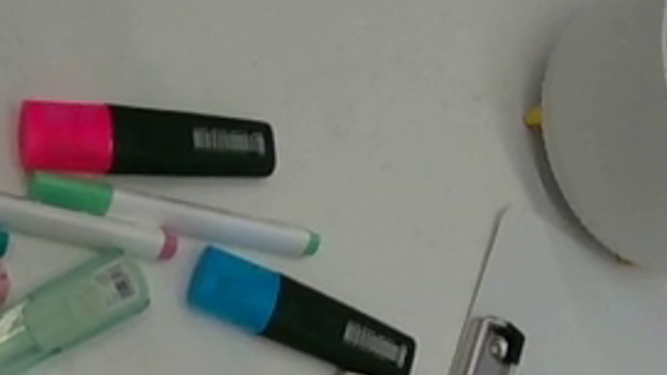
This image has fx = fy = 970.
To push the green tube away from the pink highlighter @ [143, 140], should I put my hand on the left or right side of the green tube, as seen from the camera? right
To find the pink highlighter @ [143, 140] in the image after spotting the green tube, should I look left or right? right
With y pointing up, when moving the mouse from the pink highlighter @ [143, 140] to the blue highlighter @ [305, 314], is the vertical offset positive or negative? negative
